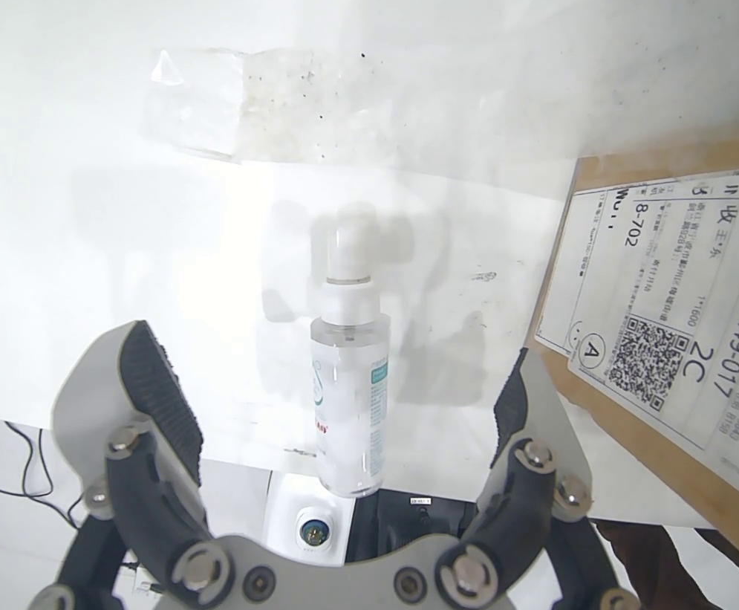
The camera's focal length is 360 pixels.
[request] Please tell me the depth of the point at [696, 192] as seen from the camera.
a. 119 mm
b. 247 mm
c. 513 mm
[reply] a
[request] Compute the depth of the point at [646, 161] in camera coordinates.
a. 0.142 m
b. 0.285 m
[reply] a
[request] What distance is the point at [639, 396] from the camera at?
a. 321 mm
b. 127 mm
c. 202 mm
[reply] b
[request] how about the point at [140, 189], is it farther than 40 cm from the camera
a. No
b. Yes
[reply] a
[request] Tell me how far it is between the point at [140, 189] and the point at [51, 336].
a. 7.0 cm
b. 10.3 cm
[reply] b
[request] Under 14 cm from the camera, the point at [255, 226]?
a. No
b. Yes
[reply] a
